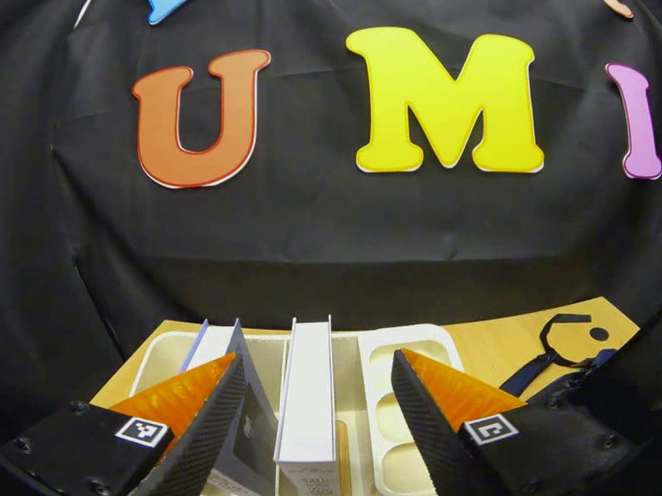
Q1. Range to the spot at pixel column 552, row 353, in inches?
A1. 15.5in

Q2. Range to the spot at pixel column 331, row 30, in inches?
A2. 15.0in

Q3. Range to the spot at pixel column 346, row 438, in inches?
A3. 12.6in

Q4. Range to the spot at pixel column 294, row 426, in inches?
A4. 5.5in

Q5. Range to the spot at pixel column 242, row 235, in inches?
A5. 20.2in

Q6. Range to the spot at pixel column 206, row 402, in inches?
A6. 3.7in

